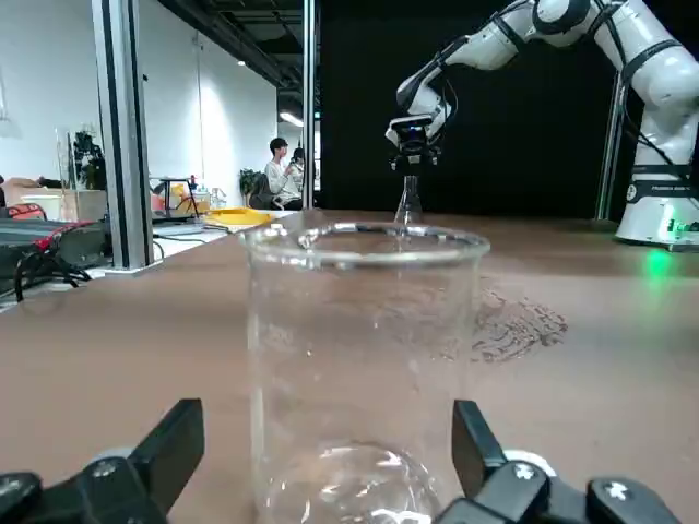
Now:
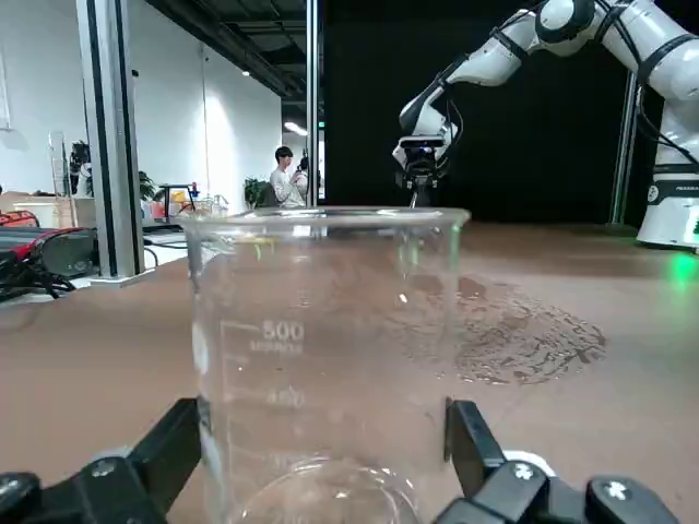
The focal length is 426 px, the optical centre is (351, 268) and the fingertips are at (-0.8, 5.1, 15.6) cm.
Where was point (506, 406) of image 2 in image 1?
[473, 381]
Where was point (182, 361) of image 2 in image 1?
[199, 349]
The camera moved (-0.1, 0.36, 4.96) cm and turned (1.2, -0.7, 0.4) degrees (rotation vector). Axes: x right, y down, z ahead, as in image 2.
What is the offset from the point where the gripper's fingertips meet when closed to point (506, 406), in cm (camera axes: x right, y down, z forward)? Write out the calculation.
Same point in image 1: (473, 381)
Lens distortion: small
Corrected for the turn = (473, 381) rotated by (-1.2, 0.7, -0.4) degrees = (480, 390)
Disparity in x = 480 - 506 = -26 px
Pixels from centre = 480 - 351 = 129 px
Depth = (focal length × move right - pixels from centre × move ahead) / disparity = (426 × (-0.1) - 129 × 4.96) / (-26) = (-42.6 - 639.84) / (-26) = -682.44 / (-26) = 26.2 cm
Right of the camera ≈ 9.7 cm
Down from the camera ≈ 8.7 cm
Offset = (right, down, depth) - fingertips = (9.7, 8.7, 26.2) - (-0.8, 5.1, 15.6) = (10.5, 3.6, 10.6) cm
Would the fingertips close on that exact spot? no
